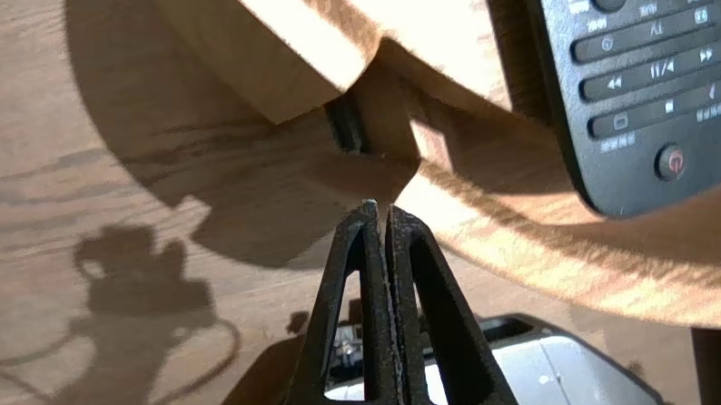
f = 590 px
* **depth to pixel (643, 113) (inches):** 5.7
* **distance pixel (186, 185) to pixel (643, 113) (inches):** 26.0
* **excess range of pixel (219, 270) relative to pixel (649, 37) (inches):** 24.2
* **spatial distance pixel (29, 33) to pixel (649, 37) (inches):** 28.8
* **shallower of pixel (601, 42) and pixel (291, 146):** pixel (601, 42)
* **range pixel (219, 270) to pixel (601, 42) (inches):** 26.5
